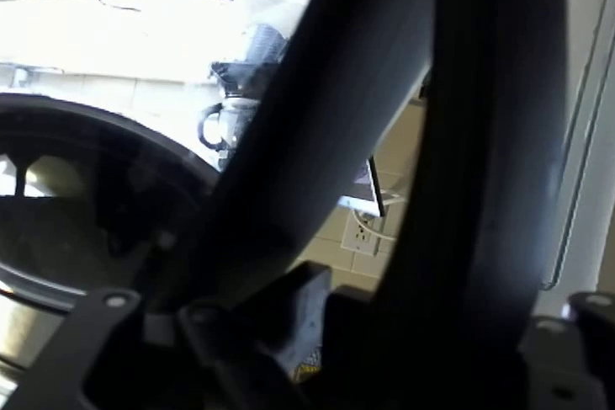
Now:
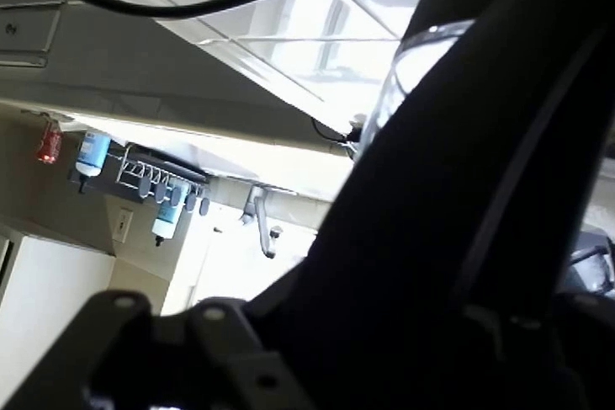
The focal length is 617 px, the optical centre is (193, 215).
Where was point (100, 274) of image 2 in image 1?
out of view
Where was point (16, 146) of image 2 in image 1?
out of view
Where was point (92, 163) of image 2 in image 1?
out of view
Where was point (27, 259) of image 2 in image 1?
out of view
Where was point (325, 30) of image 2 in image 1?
out of view
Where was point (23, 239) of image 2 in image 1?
out of view
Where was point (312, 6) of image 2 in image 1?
out of view
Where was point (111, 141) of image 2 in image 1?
out of view
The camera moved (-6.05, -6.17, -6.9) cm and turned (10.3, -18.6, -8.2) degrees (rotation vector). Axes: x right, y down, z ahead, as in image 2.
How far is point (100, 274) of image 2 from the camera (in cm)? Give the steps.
Same point in image 1: out of view, so can't triangulate
Estimated depth ≈ 256.8 cm
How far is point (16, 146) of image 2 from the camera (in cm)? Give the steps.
Same point in image 1: out of view, so can't triangulate
Estimated depth ≈ 298.2 cm
